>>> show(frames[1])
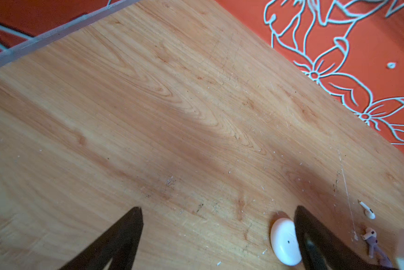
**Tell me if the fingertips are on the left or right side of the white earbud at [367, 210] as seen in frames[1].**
left

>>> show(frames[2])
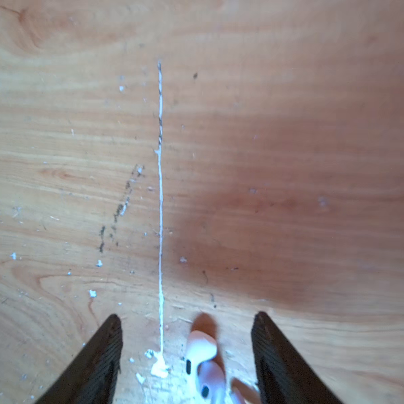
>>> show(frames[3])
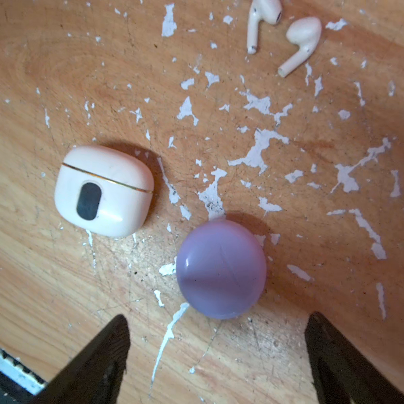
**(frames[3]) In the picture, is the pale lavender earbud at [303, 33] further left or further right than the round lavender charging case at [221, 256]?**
right

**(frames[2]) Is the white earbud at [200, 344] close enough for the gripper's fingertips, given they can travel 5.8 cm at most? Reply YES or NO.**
YES

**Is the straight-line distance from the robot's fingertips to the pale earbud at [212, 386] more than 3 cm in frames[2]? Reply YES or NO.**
YES

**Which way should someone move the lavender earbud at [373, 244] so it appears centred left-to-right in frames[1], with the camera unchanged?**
left

